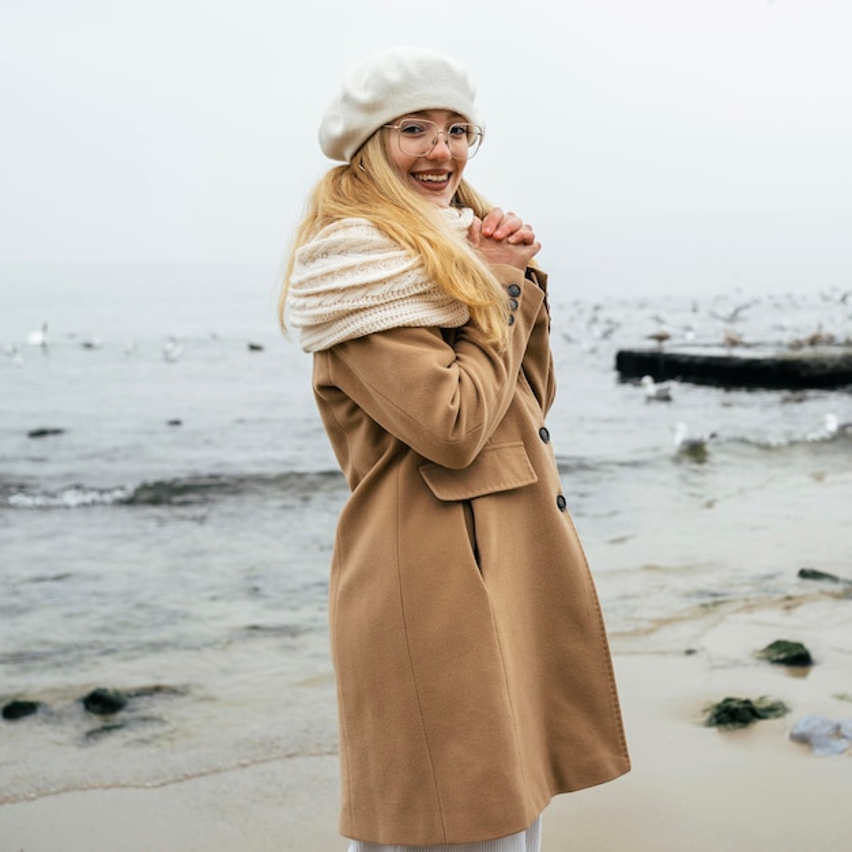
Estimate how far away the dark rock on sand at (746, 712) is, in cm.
361.8
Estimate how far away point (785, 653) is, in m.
4.21
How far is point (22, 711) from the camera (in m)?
4.26
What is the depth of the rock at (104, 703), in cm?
433.0
